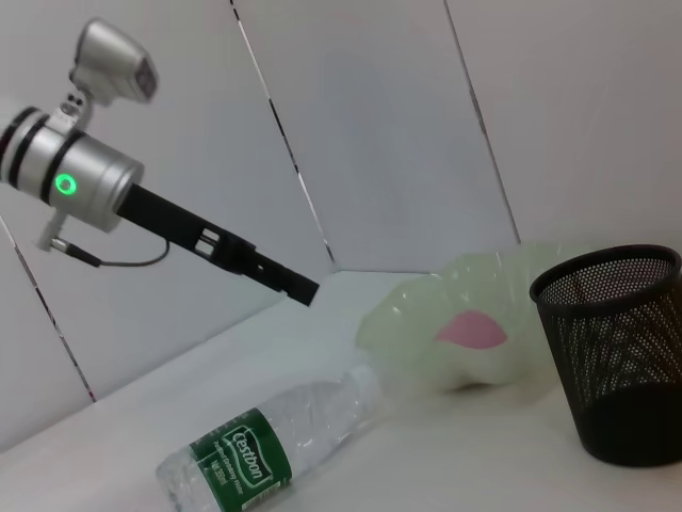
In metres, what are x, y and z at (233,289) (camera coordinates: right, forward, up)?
(-0.170, 0.959, -0.048)

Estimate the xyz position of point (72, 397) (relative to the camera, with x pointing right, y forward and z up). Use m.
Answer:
(-0.360, 0.853, -0.183)

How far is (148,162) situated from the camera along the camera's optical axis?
88.7cm

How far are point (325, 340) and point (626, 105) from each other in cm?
40.4

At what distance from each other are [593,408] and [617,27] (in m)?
0.305

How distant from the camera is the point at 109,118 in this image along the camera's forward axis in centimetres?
85.8

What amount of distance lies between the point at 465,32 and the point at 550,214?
19.6 cm

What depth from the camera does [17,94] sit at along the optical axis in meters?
0.801

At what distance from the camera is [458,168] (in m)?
0.717

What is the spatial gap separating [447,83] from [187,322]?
499 millimetres

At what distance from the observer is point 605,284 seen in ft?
1.334

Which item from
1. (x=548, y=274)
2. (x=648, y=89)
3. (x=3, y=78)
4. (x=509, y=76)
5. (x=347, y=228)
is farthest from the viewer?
(x=347, y=228)

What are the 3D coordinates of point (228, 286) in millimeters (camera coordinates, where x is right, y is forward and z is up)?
(-177, 954, -43)

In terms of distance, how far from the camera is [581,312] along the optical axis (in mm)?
345

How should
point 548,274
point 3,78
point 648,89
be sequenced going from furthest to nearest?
point 3,78, point 648,89, point 548,274

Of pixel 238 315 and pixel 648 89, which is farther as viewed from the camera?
pixel 238 315

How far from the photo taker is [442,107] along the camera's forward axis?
69.4cm

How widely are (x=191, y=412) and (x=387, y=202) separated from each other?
360 millimetres

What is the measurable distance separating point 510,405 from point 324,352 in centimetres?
28.3

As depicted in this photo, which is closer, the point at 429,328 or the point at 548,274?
the point at 548,274

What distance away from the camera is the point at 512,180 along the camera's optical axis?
0.663 m

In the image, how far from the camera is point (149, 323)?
0.898m

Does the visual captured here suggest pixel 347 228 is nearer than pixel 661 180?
No
